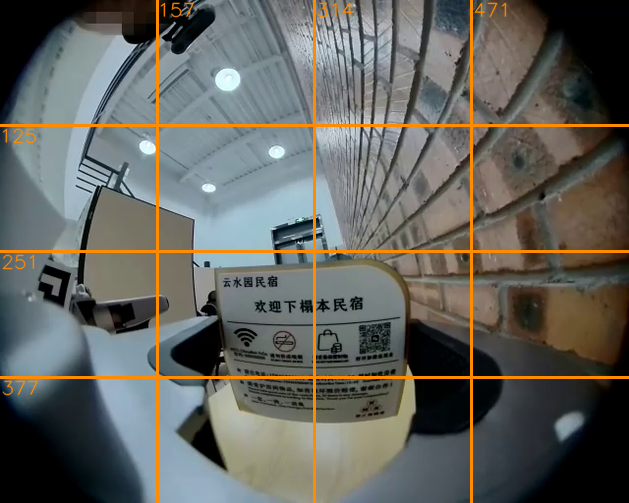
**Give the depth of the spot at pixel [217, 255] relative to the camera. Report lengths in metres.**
5.41

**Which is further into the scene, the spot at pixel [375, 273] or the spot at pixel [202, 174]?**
spot at pixel [202, 174]

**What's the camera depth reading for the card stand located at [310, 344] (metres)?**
0.08

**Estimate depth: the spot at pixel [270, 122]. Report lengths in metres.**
3.69

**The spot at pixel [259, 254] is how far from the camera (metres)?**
5.15

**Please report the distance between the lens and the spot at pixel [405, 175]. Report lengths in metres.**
0.23

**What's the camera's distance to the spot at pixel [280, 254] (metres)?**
5.04

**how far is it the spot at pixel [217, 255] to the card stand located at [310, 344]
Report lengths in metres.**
6.59

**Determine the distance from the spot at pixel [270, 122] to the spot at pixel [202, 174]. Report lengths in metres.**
3.35

